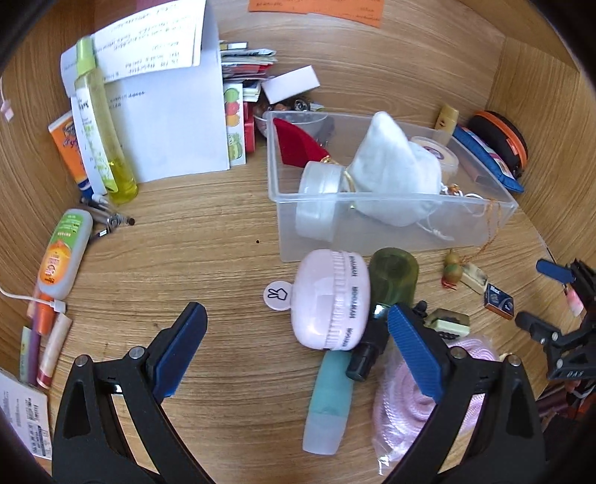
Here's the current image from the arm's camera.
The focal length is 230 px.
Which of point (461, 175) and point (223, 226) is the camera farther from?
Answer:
point (461, 175)
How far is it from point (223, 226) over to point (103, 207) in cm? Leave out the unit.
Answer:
17.7
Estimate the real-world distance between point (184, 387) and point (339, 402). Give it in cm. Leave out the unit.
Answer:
10.3
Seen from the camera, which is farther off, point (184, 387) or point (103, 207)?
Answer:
point (103, 207)
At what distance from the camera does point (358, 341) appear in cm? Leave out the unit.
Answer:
11.6
